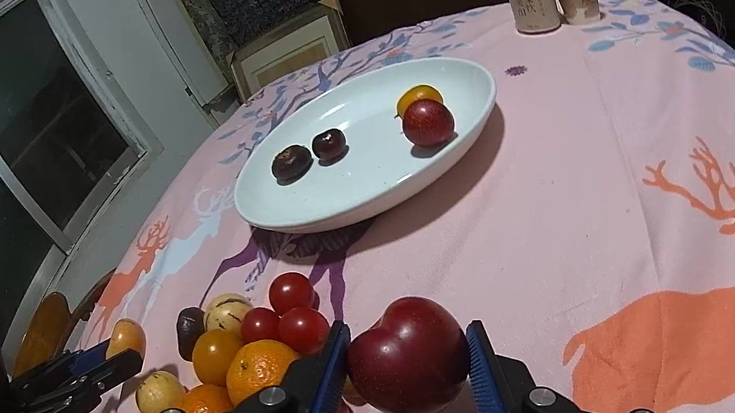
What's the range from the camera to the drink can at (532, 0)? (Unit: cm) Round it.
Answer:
approx. 36 cm
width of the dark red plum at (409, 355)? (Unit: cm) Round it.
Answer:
approx. 4 cm
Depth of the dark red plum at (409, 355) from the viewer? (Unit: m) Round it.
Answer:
approx. 0.10 m
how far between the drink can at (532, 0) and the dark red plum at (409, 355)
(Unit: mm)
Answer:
approx. 466 mm
